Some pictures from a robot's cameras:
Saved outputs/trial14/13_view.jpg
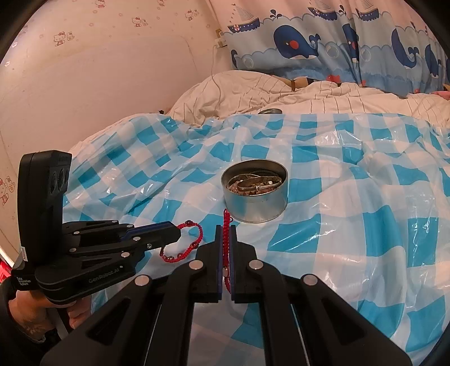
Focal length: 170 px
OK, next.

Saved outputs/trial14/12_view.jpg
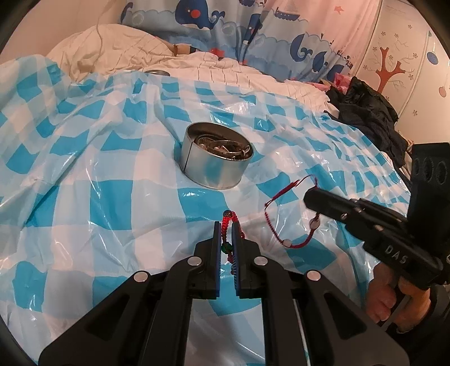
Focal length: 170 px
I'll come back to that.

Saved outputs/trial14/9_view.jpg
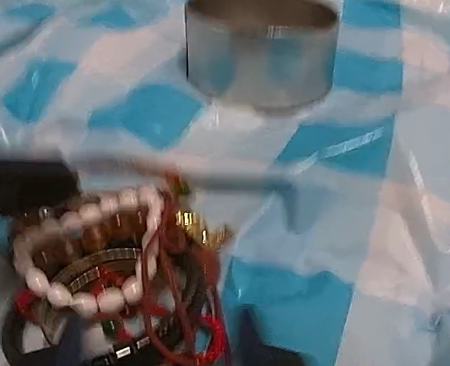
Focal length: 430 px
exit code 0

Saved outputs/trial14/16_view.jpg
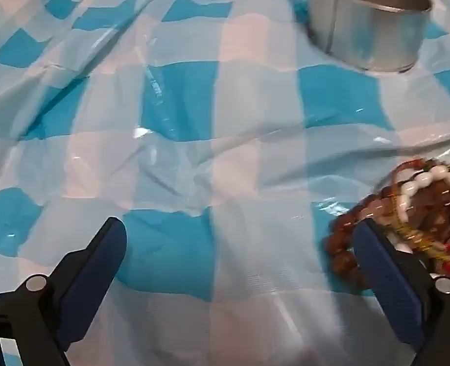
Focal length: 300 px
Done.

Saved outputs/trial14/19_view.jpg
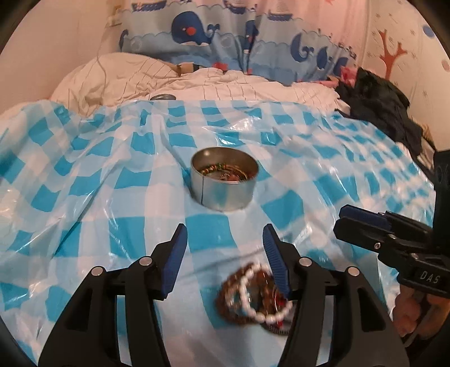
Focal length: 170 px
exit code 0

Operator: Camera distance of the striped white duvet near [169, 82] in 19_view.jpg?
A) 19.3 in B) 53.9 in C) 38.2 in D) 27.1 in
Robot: D
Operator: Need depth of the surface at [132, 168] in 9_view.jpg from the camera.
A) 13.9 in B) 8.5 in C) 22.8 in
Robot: B
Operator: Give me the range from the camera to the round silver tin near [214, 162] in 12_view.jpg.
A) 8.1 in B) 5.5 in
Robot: A
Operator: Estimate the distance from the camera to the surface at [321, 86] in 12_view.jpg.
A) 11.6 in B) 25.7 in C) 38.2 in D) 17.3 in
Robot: C
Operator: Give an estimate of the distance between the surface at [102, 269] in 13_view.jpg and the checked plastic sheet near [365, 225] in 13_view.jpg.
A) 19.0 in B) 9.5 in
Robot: B
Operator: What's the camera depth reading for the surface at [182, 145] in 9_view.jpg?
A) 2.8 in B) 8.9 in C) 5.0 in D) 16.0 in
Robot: B
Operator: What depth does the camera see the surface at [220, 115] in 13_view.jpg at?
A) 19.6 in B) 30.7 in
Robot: B
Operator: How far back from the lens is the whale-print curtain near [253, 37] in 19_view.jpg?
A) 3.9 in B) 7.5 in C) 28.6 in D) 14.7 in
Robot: C
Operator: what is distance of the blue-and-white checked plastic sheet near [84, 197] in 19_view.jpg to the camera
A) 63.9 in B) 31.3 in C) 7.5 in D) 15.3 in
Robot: C
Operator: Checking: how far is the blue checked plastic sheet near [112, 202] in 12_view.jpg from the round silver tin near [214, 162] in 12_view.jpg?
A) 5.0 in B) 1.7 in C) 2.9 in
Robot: A
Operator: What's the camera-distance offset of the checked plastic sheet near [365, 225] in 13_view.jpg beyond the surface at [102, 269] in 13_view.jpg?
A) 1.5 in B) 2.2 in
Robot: B
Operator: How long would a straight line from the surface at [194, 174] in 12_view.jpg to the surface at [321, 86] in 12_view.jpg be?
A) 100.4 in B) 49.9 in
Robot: B
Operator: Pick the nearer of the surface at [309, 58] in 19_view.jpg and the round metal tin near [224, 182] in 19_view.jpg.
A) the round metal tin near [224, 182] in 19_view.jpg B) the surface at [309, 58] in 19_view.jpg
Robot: A
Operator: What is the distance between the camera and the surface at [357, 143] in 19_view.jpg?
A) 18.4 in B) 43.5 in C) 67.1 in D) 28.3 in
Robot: A
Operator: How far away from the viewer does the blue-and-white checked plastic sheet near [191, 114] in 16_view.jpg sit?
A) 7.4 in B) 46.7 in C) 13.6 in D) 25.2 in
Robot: A
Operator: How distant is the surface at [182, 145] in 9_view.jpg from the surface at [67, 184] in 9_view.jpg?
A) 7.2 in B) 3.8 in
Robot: B
